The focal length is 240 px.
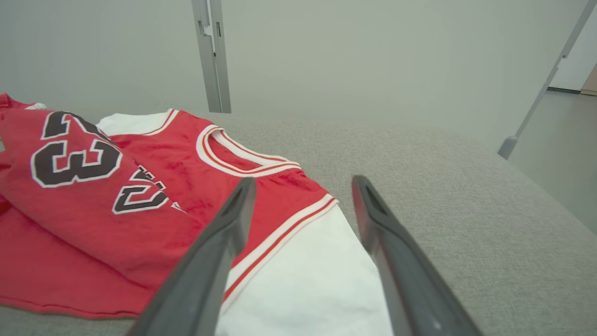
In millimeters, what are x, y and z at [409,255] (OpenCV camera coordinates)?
(32, 25, 70)

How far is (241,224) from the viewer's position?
0.086 meters

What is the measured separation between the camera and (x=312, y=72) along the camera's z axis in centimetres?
71.0

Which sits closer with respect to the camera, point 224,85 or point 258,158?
point 258,158

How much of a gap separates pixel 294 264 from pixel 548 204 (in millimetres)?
359

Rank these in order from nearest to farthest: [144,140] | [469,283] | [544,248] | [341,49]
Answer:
1. [469,283]
2. [544,248]
3. [144,140]
4. [341,49]

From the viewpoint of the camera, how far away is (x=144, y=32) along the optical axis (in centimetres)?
65.9

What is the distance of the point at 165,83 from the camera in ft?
2.430

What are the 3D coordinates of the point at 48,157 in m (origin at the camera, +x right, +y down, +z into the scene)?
(-0.226, -0.009, 0.204)

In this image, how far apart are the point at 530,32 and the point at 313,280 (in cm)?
89.9

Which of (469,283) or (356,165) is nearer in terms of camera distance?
(469,283)

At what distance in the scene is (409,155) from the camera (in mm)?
369

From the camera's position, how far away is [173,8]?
2.041 feet

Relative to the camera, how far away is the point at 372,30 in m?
0.644

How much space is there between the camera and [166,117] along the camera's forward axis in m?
0.375

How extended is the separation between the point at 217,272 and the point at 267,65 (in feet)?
2.358

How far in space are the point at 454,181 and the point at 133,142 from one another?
43.2 centimetres
